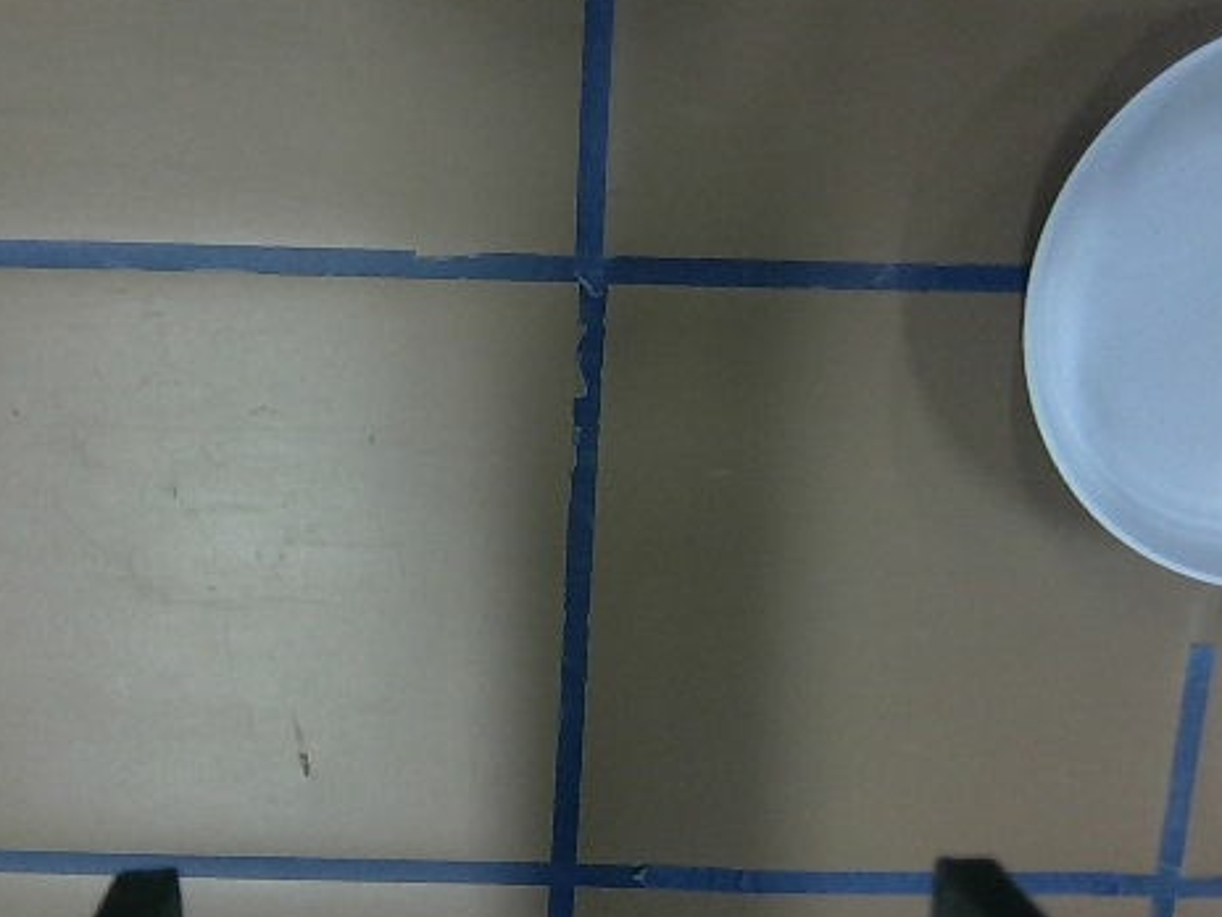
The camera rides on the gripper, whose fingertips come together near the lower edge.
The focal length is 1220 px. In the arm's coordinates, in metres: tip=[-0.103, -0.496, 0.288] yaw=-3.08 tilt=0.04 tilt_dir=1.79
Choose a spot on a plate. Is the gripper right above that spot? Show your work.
Plate: pixel (1160, 288)
Going straight down, the gripper lands at: (488, 481)
Error right in the picture ≈ 0.241 m
Error up in the picture ≈ 0.065 m
Picture right, in the arm's axes = (cos(yaw), sin(yaw)) = (cos(-3.08), sin(-3.08)) = (-0.998, -0.062)
Picture up, in the arm's axes = (-sin(yaw), cos(yaw)) = (0.062, -0.998)
Move = error right × picture right + error up × picture up = 0.241 × (-0.998, -0.062) + 0.065 × (0.062, -0.998) = (-0.236, -0.080) m
Goal = tip + move = (-0.103, -0.496) + (-0.236, -0.080) = (-0.339, -0.576) m
Length of the move = √((-0.236)² + (-0.080)²) = 0.249 m
Lined up (within 0.02 m)? 0.249 ≥ 0.02, so no
